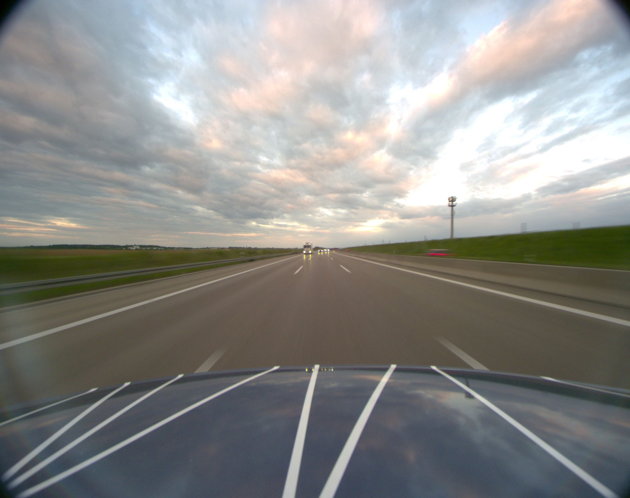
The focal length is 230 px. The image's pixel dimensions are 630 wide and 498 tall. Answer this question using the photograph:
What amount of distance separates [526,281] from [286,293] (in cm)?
818

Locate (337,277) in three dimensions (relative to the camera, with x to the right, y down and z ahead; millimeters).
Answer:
(1251, 1602, 12797)

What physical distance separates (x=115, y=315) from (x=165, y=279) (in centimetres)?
807

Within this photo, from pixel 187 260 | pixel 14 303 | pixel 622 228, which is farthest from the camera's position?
pixel 622 228

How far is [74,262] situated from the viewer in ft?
39.0

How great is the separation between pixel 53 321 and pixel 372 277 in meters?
11.6

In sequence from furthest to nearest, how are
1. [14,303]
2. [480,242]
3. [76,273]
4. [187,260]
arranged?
[480,242]
[187,260]
[76,273]
[14,303]

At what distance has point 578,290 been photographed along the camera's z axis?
586cm

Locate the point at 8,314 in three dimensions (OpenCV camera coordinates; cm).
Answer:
(-868, 186, 649)

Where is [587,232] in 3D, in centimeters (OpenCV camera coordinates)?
(3264, -193, 2689)

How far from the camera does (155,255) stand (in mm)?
17945

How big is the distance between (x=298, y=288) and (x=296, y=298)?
205 centimetres

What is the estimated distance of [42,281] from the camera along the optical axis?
895 cm

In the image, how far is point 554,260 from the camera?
81.6 feet

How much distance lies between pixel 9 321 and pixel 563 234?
4720 cm

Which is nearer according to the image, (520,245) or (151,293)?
(151,293)

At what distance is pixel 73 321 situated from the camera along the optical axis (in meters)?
5.83

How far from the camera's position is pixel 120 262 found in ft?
45.5

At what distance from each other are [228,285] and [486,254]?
139ft

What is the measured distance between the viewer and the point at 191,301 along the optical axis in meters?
7.73

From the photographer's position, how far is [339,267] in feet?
62.6

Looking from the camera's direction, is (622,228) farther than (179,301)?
Yes

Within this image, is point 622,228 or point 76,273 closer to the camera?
point 76,273
